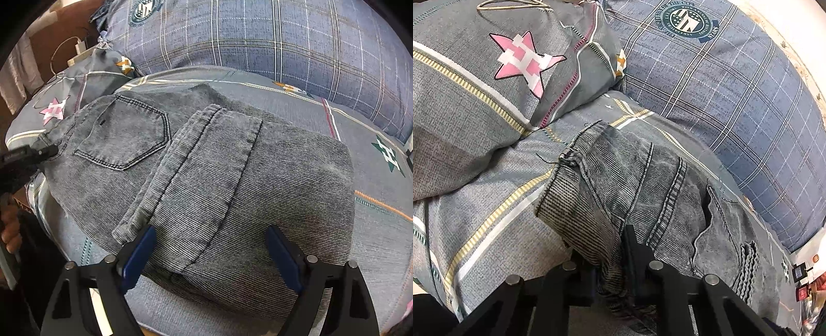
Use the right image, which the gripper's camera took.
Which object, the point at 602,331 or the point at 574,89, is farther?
the point at 574,89

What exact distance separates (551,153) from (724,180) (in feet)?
1.26

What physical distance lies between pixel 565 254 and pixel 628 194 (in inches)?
2.73

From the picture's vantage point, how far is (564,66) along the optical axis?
0.649 ft

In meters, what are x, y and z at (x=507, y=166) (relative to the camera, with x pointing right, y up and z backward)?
(-0.104, 0.003, -0.148)

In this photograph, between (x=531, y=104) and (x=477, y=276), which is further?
(x=531, y=104)

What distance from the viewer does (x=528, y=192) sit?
144 millimetres

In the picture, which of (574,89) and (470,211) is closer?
(470,211)

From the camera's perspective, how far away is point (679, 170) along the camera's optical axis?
181 mm

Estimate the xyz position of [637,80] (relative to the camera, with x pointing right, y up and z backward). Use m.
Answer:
(0.044, 0.215, -0.416)

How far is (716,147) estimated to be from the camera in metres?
0.43

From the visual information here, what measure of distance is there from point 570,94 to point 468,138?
0.15 m

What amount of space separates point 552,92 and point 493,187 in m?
0.13

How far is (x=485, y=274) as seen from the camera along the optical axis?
88 mm

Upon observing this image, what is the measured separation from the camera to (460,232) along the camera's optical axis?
0.09 metres

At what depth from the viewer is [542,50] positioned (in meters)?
0.18

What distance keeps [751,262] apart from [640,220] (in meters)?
0.22

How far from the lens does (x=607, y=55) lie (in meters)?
0.29

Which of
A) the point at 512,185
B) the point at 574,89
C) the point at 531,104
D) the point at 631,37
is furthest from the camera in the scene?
the point at 631,37

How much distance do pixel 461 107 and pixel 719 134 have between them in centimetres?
49.3

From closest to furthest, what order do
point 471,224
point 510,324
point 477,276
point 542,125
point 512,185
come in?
point 510,324
point 477,276
point 471,224
point 512,185
point 542,125

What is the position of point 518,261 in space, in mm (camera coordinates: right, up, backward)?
(-74, -67, -108)

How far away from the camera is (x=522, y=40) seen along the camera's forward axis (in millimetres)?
153
